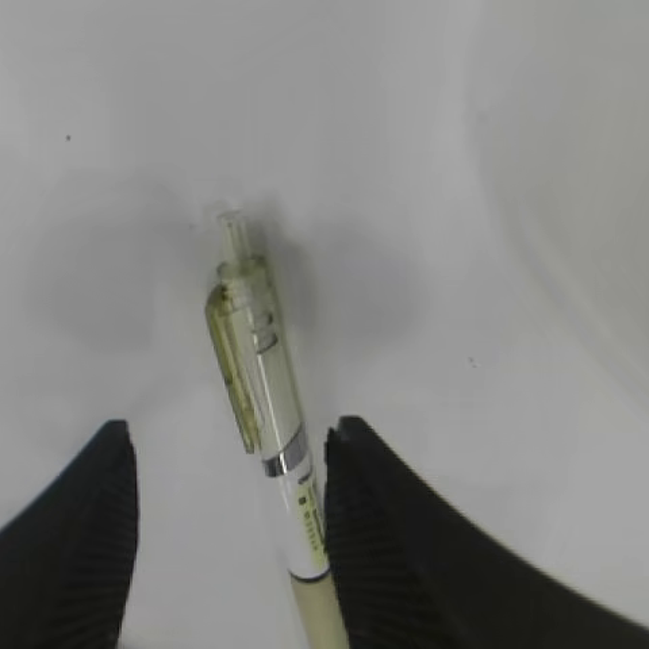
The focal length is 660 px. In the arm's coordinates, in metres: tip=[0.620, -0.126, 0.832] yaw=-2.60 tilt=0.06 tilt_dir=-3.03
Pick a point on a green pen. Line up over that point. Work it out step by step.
Green pen: pixel (262, 372)
Going straight down, the gripper lands at: (219, 357)
Gap right in the image ≈ 0.009 m
Gap up in the image ≈ -0.002 m
Image right, in the arm's axes = (cos(yaw), sin(yaw)) = (cos(-2.60), sin(-2.60)) = (-0.857, -0.516)
Image up, in the arm's axes = (-sin(yaw), cos(yaw)) = (0.516, -0.857)
Move = gap right × image right + gap up × image up = 0.009 × (-0.857, -0.516) + (-0.002) × (0.516, -0.857) = (-0.009, -0.003) m
Target = tip + move = (0.620, -0.126) + (-0.009, -0.003) = (0.611, -0.129) m
Length of the move = √((-0.009)² + (-0.003)²) = 0.009 m
Lined up before the move (within 0.02 m)? 0.009 < 0.02, so yes
